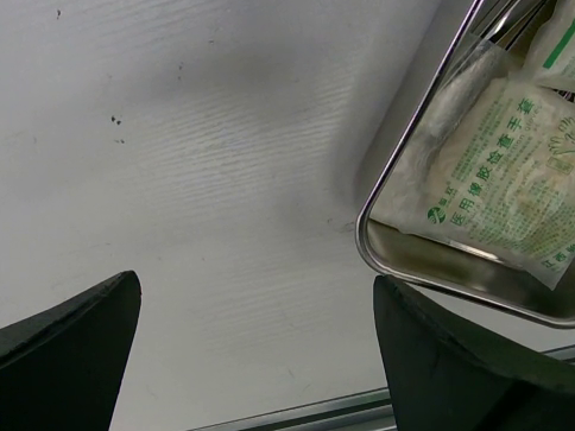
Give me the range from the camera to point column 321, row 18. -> 8.4 inches
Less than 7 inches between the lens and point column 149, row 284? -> no
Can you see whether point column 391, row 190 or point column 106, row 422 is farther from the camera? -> point column 391, row 190
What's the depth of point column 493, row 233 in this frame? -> 9.3 inches
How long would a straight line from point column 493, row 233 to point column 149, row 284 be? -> 7.6 inches
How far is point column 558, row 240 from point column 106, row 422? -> 8.7 inches
